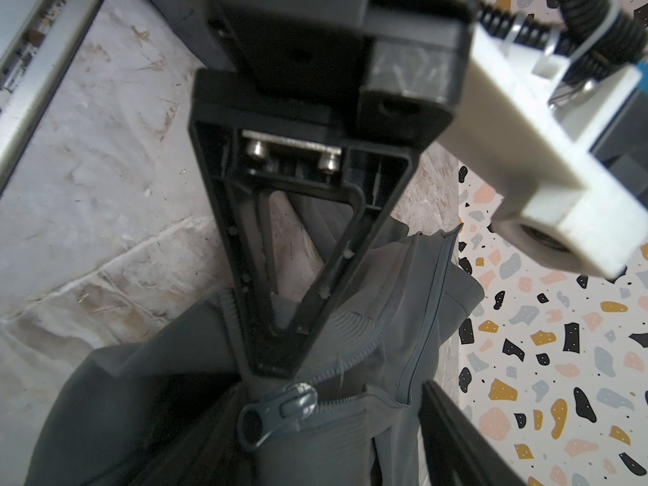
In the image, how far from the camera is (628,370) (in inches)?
17.75

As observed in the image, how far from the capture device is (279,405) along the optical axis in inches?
3.51

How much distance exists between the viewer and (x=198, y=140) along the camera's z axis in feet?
0.247

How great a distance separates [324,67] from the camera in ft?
0.185

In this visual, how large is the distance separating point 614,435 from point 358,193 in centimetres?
68.5

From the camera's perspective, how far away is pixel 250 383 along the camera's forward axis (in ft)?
0.303

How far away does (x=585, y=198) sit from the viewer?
7.2cm

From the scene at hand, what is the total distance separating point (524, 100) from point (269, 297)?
9.1 centimetres

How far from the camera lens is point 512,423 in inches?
21.16

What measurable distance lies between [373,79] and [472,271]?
72.9cm

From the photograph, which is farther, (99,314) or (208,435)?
(99,314)

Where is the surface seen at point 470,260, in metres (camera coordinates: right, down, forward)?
(0.374, 0.042, 0.681)

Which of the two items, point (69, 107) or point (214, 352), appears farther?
point (69, 107)

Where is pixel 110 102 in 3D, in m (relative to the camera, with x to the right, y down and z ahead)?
(-0.148, -0.091, 0.193)

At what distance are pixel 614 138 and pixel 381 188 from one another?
6.7 centimetres

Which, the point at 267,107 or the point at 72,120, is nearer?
the point at 267,107

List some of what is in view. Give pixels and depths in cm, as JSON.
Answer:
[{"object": "single grey zipper slider", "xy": [276, 414], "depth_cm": 8.8}]

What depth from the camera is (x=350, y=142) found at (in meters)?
0.071
